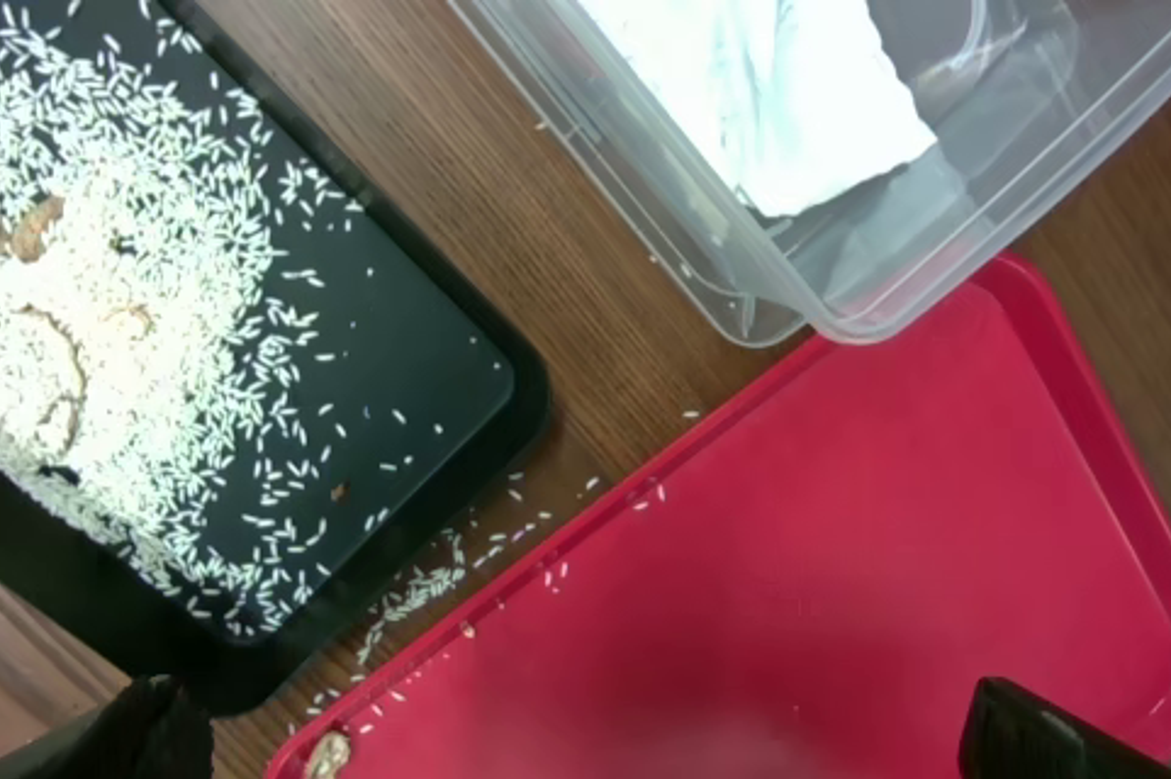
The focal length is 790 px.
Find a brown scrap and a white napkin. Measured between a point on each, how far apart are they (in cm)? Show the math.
Brown scrap: pixel (45, 210), depth ≈ 27.9 cm
White napkin: pixel (770, 76), depth ≈ 29.4 cm
Offset across the image ≈ 26.7 cm
Depth offset = 29.4 - 27.9 = 1.5 cm
Total distance = √(offset across the image² + depth offset²) = √(26.7² + 1.5²) = 26.7 cm
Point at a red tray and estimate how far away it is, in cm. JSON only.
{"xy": [889, 539], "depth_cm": 36.6}
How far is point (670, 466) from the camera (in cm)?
34.0
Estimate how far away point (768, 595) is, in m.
0.36
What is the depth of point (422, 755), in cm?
35.1
